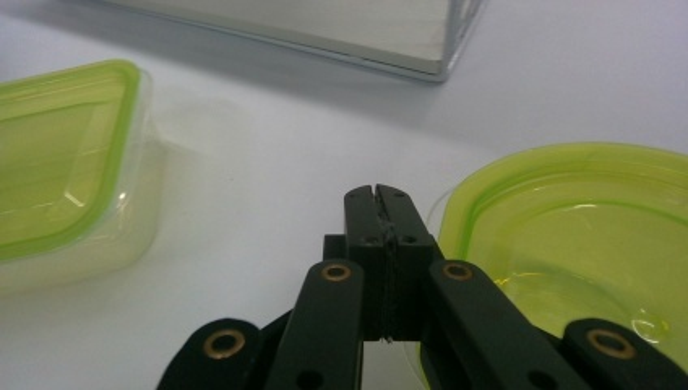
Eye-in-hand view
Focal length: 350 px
What's the depth to the round yellow-green lid at (568, 236)?
a: 0.21 m b: 0.10 m c: 0.07 m d: 0.14 m
Answer: d
What's the depth to pixel (151, 283)?
a: 0.08 m b: 0.17 m c: 0.04 m d: 0.36 m
Answer: b
What's the depth to pixel (135, 109)?
a: 0.50 m b: 0.29 m c: 0.17 m d: 0.87 m
Answer: c
What's the depth to pixel (349, 65)?
a: 0.23 m b: 0.15 m
Answer: a
